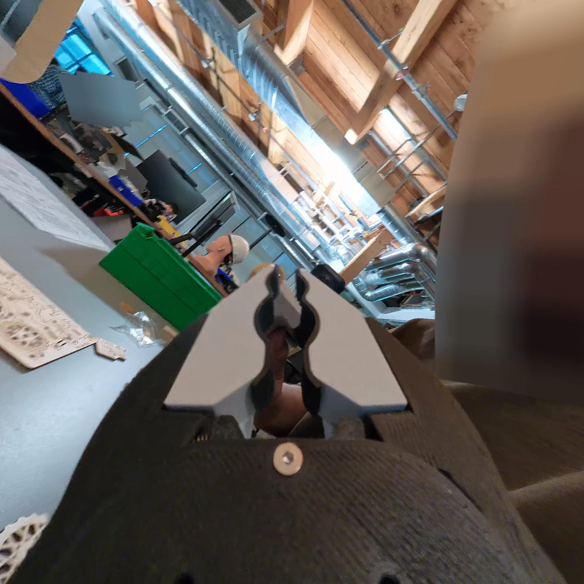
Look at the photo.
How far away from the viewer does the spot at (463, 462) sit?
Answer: 5.3 cm
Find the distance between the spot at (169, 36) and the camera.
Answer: 457.4 cm
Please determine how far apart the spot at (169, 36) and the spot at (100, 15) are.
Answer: 182.5 cm
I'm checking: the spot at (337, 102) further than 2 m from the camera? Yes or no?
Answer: yes
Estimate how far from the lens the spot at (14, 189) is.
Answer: 40.6 cm
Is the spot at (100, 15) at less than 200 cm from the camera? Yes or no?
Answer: no
